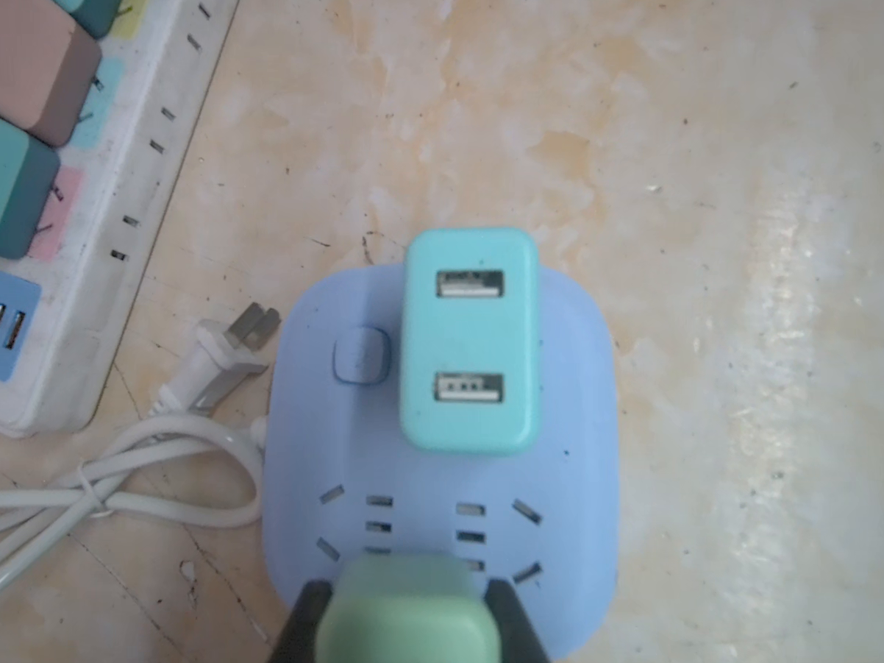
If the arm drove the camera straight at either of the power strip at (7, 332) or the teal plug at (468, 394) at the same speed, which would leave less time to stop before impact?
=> the teal plug
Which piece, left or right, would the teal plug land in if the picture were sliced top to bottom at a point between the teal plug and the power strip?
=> right
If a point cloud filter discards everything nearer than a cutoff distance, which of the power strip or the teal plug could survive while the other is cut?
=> the power strip
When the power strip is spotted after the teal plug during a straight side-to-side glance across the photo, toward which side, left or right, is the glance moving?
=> left
